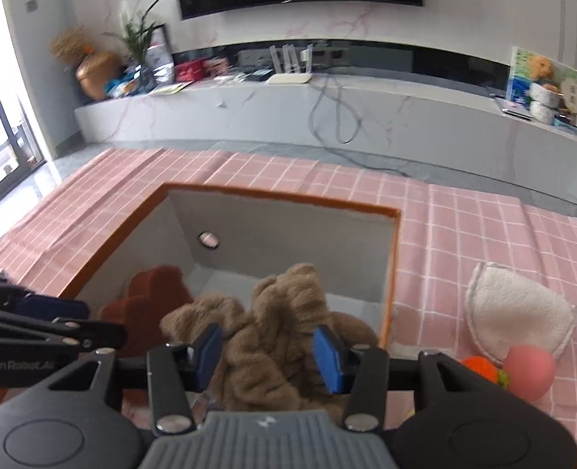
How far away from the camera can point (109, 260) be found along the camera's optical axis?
0.762 ft

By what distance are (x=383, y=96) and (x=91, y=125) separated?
6.499 feet

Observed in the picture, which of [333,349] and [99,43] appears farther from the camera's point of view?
[99,43]

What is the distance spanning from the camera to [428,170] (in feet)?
4.252

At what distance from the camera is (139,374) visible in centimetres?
7.7

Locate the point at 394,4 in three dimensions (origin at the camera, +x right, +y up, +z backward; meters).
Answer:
(0.500, 1.056, -1.123)

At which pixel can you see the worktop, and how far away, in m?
(488, 233), 0.375 m

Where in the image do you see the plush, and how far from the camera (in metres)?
(273,345), 0.196 metres

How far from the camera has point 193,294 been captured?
0.331 m

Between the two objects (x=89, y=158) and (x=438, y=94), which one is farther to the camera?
(x=89, y=158)

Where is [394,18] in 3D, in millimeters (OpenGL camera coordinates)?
(504, 1004, -1171)

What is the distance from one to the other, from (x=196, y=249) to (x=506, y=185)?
55.13 inches

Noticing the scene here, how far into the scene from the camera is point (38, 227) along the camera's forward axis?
482mm

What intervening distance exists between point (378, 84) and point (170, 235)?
1.303 m

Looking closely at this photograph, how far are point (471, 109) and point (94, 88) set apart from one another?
2219mm

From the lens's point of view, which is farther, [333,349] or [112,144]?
[112,144]

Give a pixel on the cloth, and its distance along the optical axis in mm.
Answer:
[516,314], 231 mm

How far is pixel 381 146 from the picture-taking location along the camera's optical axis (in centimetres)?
136.8

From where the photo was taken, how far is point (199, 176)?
1.749 feet

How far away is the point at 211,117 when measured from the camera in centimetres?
158.3
